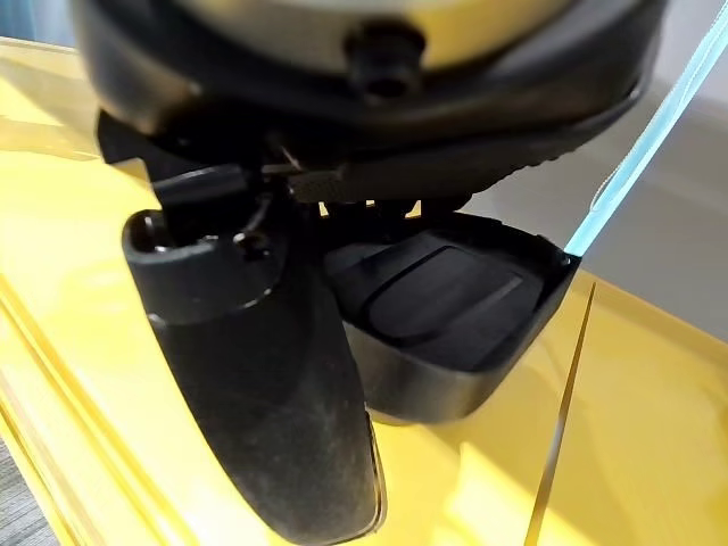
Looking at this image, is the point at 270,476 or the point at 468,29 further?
the point at 270,476

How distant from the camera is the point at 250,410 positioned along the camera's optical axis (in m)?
0.061

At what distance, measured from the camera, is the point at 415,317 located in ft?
0.319

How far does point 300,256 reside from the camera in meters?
0.060

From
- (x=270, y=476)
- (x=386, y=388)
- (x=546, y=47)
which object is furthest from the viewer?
(x=386, y=388)

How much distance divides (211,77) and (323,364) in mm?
49

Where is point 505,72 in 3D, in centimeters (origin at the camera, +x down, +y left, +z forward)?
(-3.0, -2.0, 4.8)

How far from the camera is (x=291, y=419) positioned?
6.3cm

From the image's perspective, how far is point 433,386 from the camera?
3.67 inches

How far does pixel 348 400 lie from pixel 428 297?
46 mm

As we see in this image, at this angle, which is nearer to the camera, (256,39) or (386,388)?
(256,39)

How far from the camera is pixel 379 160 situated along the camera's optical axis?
0.062 m

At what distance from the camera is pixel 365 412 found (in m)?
0.075

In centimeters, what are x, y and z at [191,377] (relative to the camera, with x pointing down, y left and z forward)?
(1.5, 2.8, 5.6)

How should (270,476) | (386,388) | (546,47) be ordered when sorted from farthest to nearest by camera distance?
(386,388), (270,476), (546,47)

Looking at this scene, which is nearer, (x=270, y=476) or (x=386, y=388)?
(x=270, y=476)

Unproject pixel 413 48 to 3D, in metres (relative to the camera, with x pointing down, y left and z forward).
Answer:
(-0.033, -0.007, 0.048)

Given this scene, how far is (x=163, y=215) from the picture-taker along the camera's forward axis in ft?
0.182

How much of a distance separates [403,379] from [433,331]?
0.016 metres

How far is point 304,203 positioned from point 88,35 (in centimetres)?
3.9

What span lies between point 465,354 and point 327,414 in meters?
0.046

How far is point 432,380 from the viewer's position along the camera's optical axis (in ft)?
0.302

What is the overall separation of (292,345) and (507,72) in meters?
0.053
